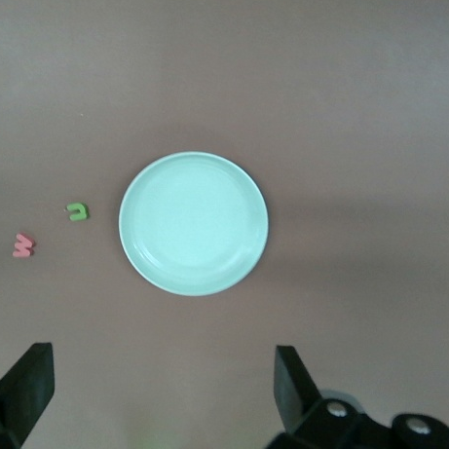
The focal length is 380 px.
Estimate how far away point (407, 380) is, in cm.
58.3
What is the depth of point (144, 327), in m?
0.57
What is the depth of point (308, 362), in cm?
57.8
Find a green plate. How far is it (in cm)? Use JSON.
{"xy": [192, 223], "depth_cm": 52.1}
